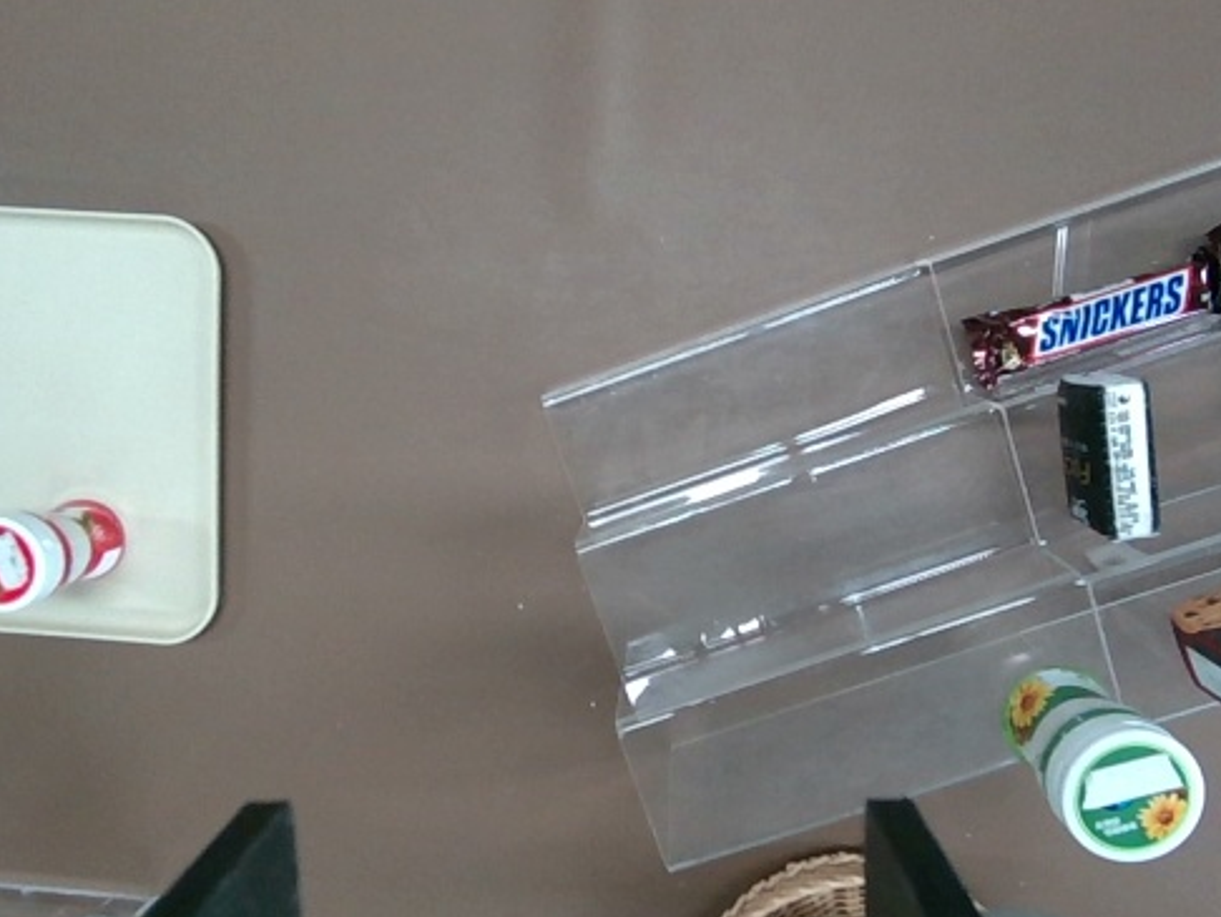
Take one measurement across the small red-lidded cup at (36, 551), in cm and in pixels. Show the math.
Real size ≈ 4.6 cm
Endpoints: (30, 513), (45, 597)
Apparent size = √((45 − 30)² + (597 − 513)²) = 85 px
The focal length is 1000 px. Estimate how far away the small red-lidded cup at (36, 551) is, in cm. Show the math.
Distance from the camera = focal length × real size ÷ apparent size = 1000 × 4.6 ÷ 85 = 54.1 cm
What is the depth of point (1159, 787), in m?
0.338
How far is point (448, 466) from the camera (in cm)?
60.0
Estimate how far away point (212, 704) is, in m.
0.630
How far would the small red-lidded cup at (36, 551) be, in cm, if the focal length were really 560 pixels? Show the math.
Distance from the camera = focal length × real size ÷ apparent size = 560 × 4.6 ÷ 85 = 30.3 cm
